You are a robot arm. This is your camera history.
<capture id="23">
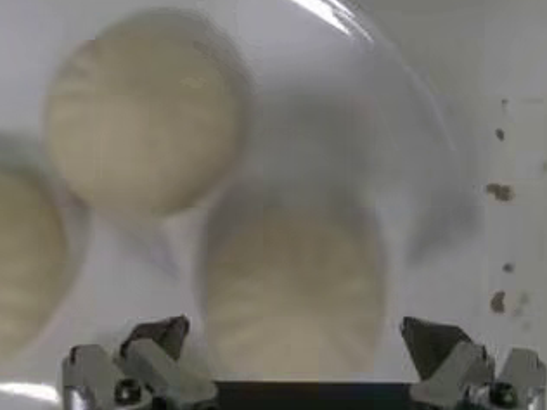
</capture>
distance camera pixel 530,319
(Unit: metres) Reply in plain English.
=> Relative to the camera, pixel 530,319 sits at a depth of 0.284 m.
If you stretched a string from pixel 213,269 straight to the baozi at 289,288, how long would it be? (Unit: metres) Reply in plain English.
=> The baozi at 289,288 lies at a distance from pixel 213,269 of about 0.035 m.
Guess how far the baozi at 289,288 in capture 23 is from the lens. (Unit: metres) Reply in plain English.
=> The picture puts the baozi at 289,288 in capture 23 at a depth of 0.248 m.
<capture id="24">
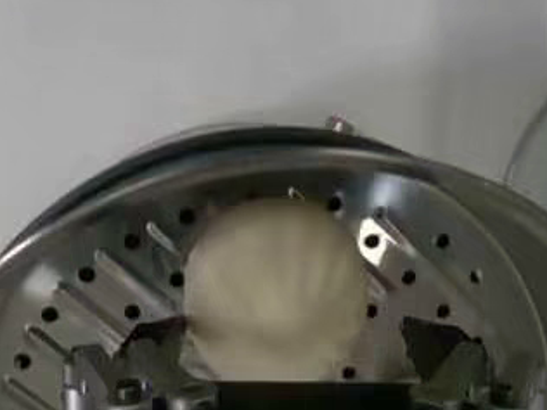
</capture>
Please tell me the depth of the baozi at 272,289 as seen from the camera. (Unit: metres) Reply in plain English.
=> The z-distance from the camera to the baozi at 272,289 is 0.206 m.
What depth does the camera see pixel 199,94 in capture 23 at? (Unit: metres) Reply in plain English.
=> Along the camera's viewing axis, pixel 199,94 in capture 23 is 0.241 m out.
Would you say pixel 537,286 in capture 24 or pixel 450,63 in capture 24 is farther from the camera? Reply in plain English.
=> Measured from the camera, the farther of pixel 537,286 in capture 24 and pixel 450,63 in capture 24 is pixel 450,63 in capture 24.
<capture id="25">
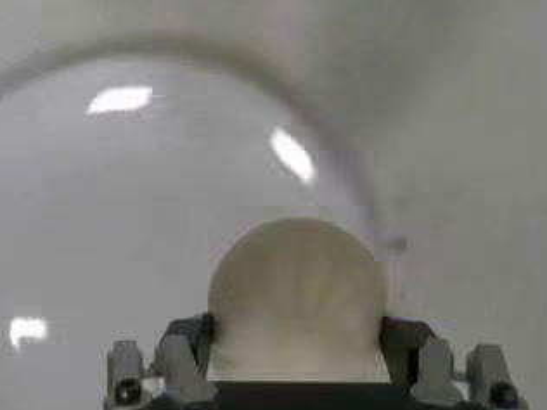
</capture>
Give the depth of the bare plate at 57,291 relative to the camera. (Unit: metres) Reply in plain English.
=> The bare plate at 57,291 is at a depth of 0.378 m.
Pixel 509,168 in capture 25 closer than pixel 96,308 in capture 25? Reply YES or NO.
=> NO
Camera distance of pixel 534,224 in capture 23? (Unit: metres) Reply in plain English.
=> The z-distance from the camera to pixel 534,224 in capture 23 is 0.287 m.
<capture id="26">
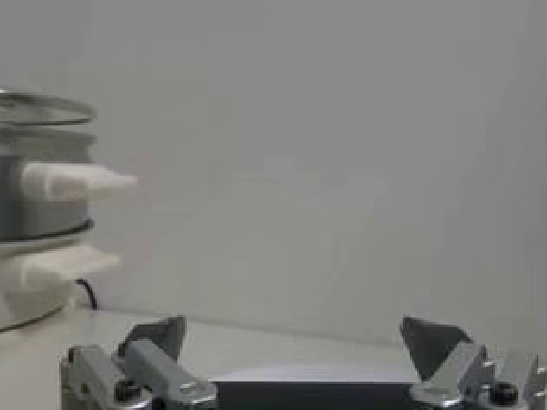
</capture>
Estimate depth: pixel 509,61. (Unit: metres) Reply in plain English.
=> The camera is separated from pixel 509,61 by 0.642 m.
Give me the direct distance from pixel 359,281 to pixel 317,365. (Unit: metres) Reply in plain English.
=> As the crow flies, pixel 359,281 to pixel 317,365 is 0.135 m.
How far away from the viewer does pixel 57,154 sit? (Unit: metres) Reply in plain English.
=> From where the picture was taken, pixel 57,154 is about 0.382 m away.
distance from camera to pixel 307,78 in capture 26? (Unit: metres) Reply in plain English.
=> Relative to the camera, pixel 307,78 in capture 26 sits at a depth of 0.682 m.
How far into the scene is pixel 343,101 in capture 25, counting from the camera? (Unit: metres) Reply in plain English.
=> Looking through the camera, pixel 343,101 in capture 25 is about 0.420 m away.
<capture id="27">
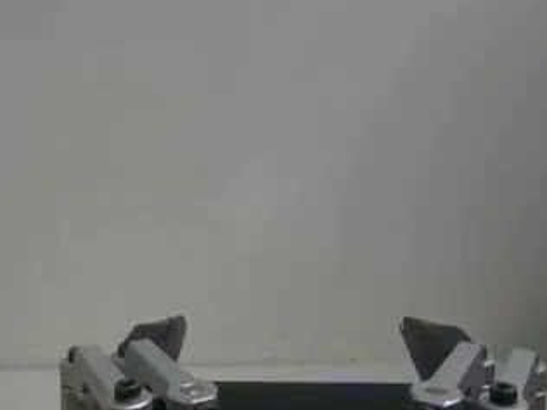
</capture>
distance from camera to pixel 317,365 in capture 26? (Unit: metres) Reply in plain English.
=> The camera is separated from pixel 317,365 in capture 26 by 0.594 m.
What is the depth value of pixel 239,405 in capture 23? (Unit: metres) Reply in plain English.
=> Pixel 239,405 in capture 23 appears at a camera distance of 0.154 m.
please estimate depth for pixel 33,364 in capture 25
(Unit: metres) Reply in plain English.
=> The camera is separated from pixel 33,364 in capture 25 by 0.376 m.
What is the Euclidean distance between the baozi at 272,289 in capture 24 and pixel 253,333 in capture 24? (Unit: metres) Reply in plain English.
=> Going straight from the baozi at 272,289 in capture 24 to pixel 253,333 in capture 24 covers 0.017 m.
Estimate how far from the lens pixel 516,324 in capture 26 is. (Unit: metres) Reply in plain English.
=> Pixel 516,324 in capture 26 lies at roughly 0.665 m from the camera.
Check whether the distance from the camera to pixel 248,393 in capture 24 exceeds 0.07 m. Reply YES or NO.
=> YES
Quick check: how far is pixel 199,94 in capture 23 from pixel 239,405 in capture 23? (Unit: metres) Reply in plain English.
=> The distance of pixel 199,94 in capture 23 from pixel 239,405 in capture 23 is about 0.136 m.
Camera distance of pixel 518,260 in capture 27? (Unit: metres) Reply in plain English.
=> The distance from the camera to pixel 518,260 in capture 27 is 0.699 m.
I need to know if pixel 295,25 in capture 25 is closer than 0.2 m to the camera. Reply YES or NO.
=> NO
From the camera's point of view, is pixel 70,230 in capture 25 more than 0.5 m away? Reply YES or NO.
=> NO
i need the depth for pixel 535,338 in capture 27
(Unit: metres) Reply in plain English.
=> In camera coordinates, pixel 535,338 in capture 27 has a depth of 0.705 m.
